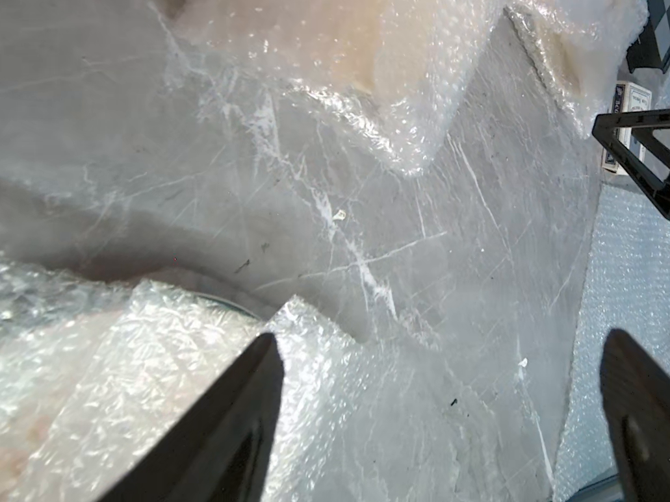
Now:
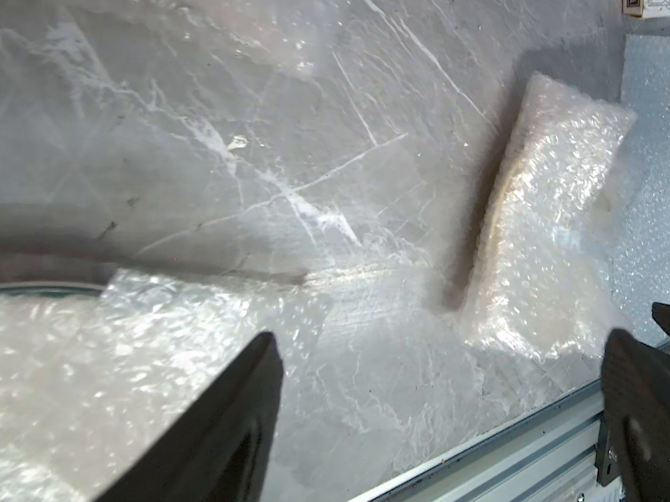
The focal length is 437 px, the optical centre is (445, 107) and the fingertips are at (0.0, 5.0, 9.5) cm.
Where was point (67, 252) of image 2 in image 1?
[216, 277]
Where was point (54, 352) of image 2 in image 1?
[216, 355]
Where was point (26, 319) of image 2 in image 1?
[211, 324]
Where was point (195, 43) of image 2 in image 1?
[334, 136]
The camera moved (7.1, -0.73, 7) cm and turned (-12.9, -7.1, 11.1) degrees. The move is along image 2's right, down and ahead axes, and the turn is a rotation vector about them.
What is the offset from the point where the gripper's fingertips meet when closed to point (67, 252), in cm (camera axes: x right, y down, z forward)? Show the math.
Same point in image 1: (216, 277)
Lens distortion: small
Corrected for the turn = (216, 277) rotated by (12.9, 7.1, -11.1) degrees = (316, 197)
Disparity in x = 316 - 67 = 249 px
Pixels from centre = 316 - 445 = -129 px
Depth = (focal length × move right - pixels from centre × move ahead) / disparity = (437 × 7.1 - (-129) × 7) / 249 = (3102.7 - (-903)) / 249 = 4005.7 / 249 = 16.1 cm
Right of the camera ≈ -13.9 cm
Down from the camera ≈ 5.0 cm
From the fingertips = (right, down, depth) - fingertips = (-13.9, 5.0, 16.1) - (0.0, 5.0, 9.5) = (-13.9, 0.0, 6.6) cm
Is that point where the fingertips would close? no
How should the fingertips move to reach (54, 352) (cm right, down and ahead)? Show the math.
Same point in image 1: (216, 355)
Lens distortion: small
Corrected for the turn = (216, 355) rotated by (12.9, 7.1, -11.1) degrees = (334, 258)
Disparity in x = 334 - 54 = 280 px
Pixels from centre = 334 - 445 = -111 px
Depth = (focal length × move right - pixels from centre × move ahead) / disparity = (437 × 7.1 - (-111) × 7) / 280 = (3102.7 - (-777)) / 280 = 3879.7 / 280 = 13.9 cm
Right of the camera ≈ -12.4 cm
Down from the camera ≈ 7.3 cm
From the fingertips = (right, down, depth) - fingertips = (-12.4, 7.3, 13.9) - (0.0, 5.0, 9.5) = (-12.4, 2.3, 4.4) cm
Is that point where the fingertips would close? no
